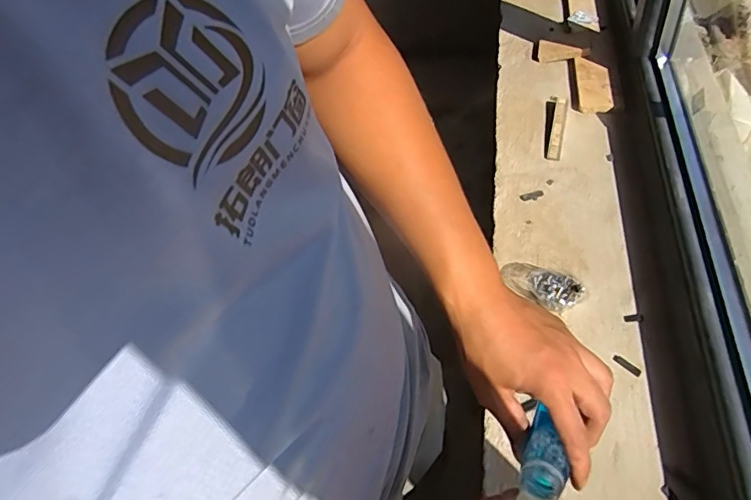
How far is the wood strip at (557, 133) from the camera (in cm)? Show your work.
Edges: (562, 98), (552, 161)
Actual span ≈ 10.3 cm
Span in the image = √((562 - 552)² + (161 - 98)²) = 64 px
Focal length ≈ 510 px
Depth = focal length × actual span / span in the image = 510 × 10.3 / 64 = 82.1 cm
